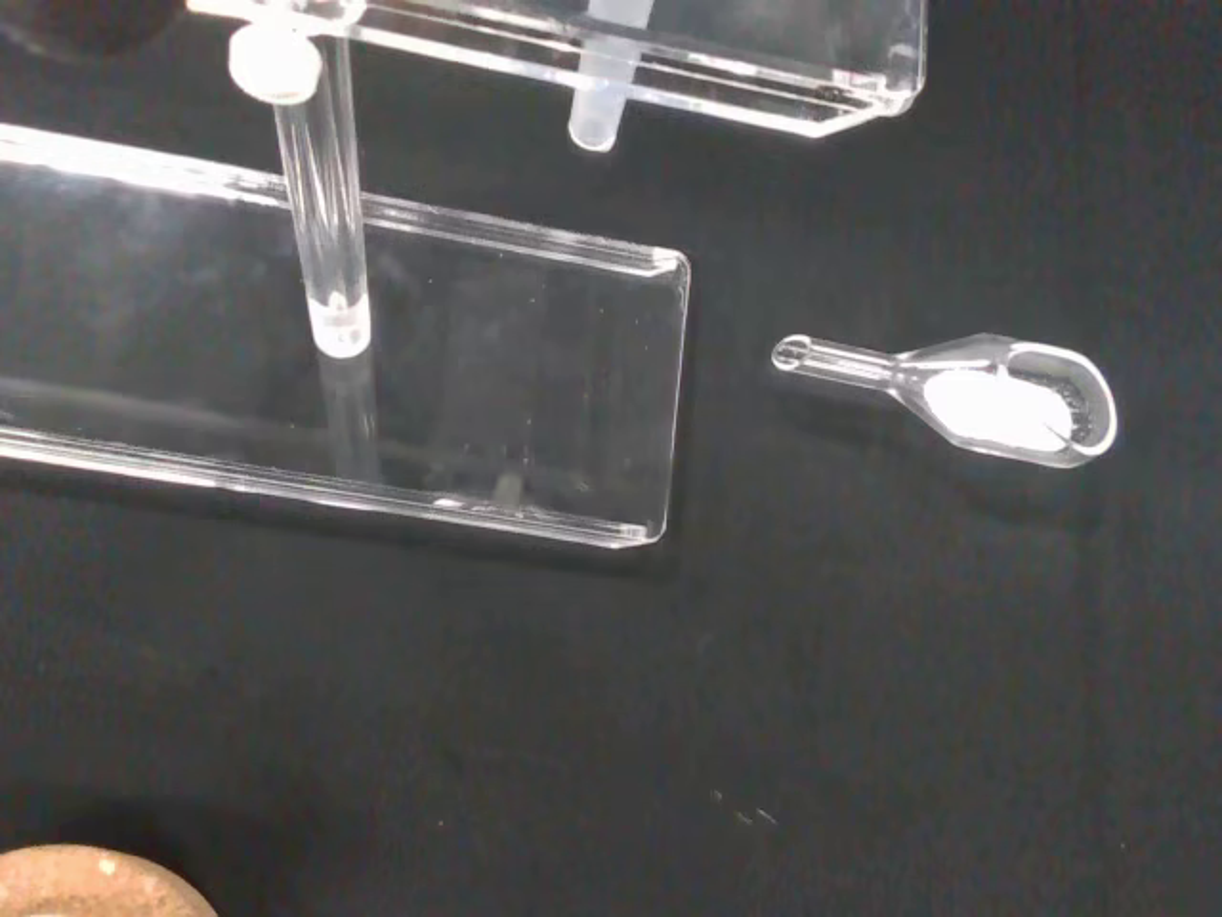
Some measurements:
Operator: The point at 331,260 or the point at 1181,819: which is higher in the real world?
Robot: point at 331,260
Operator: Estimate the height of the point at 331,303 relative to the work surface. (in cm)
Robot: 3.4
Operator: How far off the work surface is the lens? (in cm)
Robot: 31.5
